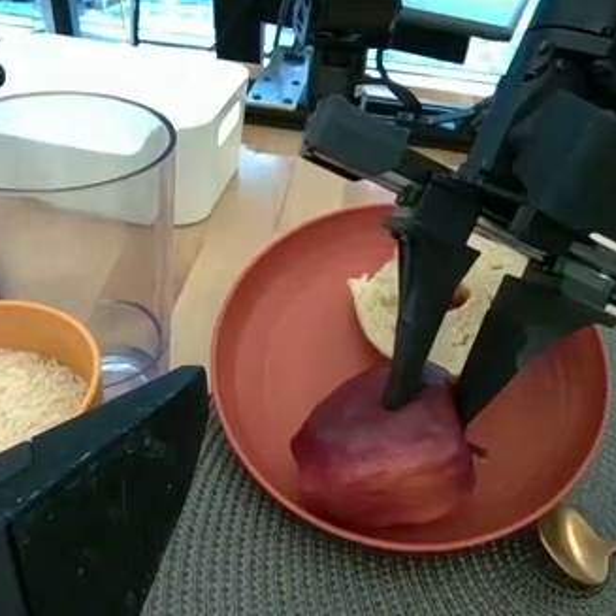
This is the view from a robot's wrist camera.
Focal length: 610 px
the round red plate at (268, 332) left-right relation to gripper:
Left.
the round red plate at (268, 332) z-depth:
34.9 centimeters.
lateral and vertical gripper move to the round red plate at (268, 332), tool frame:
6.7 centimeters to the left and 9.0 centimeters down.
